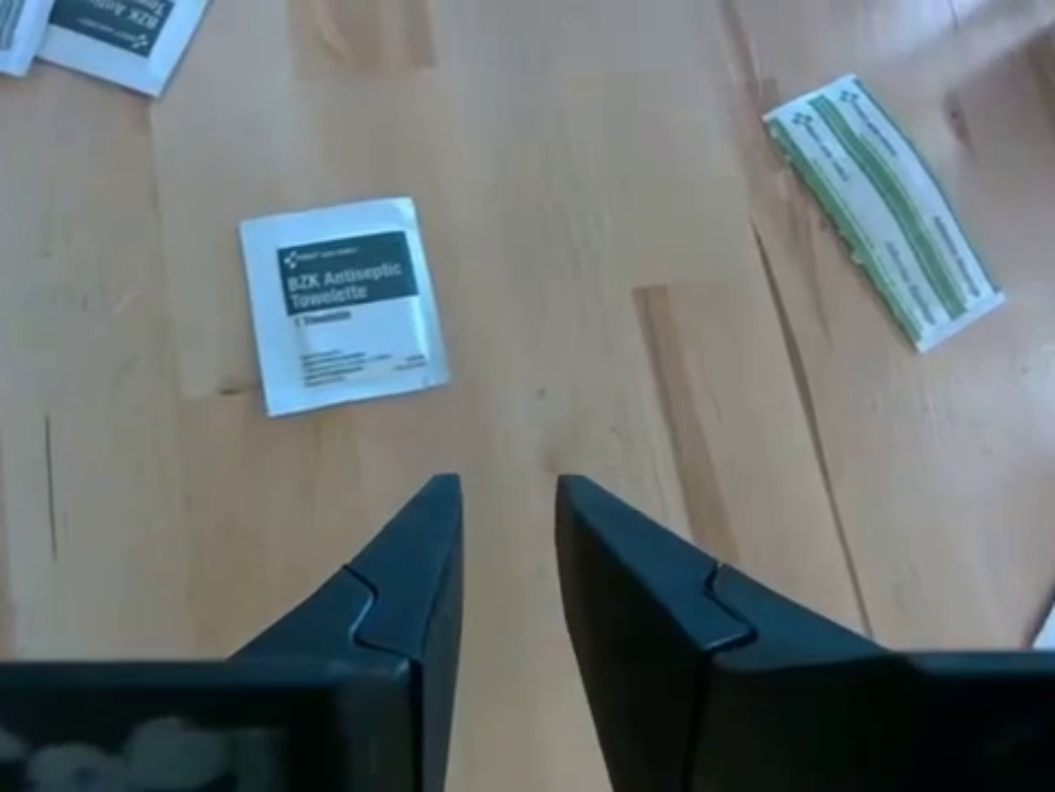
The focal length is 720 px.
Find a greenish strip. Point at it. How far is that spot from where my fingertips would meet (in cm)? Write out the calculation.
Where the fingertips would meet: at (526, 513), depth ≈ 10.9 cm
Greenish strip: at (884, 210), depth ≈ 22.4 cm
Ahead = object depth - fingertip depth = 22.4 - 10.9 = 11.5 cm
Right of the fingertips ≈ 12.5 cm
Down from the fingertips ≈ -7.6 cm
Straight-line distance = √(ahead² + right² + down²) = √(11.5² + 12.5² + (-7.6)²) = 18.6 cm
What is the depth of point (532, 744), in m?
0.182
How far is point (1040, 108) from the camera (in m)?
0.243
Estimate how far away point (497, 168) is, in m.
0.214
